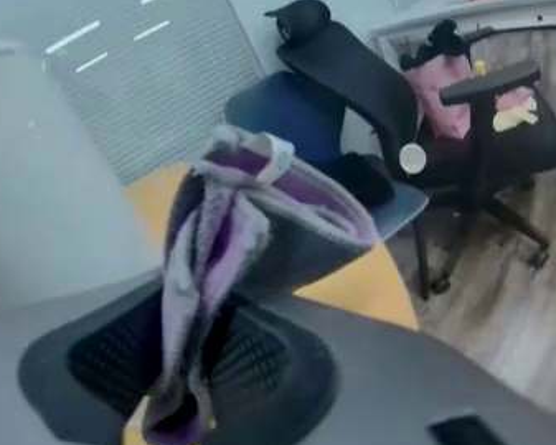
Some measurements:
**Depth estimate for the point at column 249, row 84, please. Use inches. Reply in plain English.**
From where the picture was taken, the point at column 249, row 84 is about 33.2 inches away.

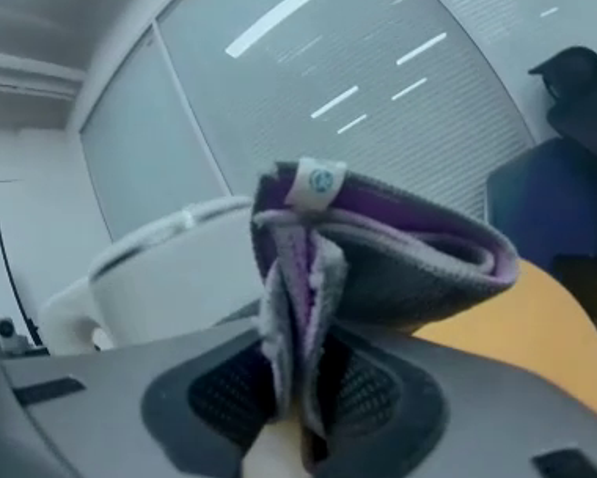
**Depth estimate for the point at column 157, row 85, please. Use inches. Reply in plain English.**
From where the picture was taken, the point at column 157, row 85 is about 38.0 inches away.

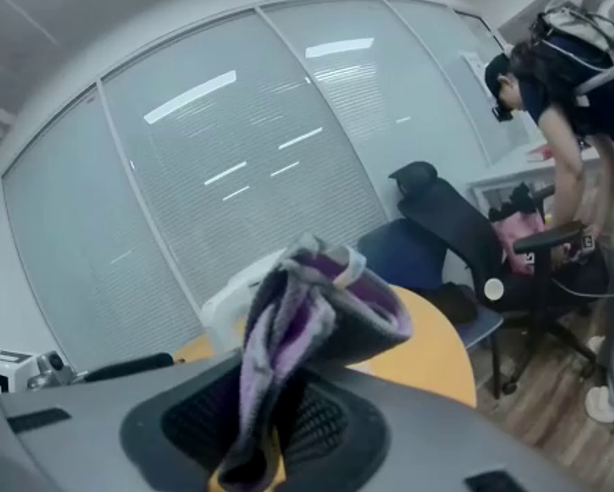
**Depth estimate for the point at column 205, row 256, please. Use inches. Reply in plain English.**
From where the picture was taken, the point at column 205, row 256 is about 35.3 inches away.

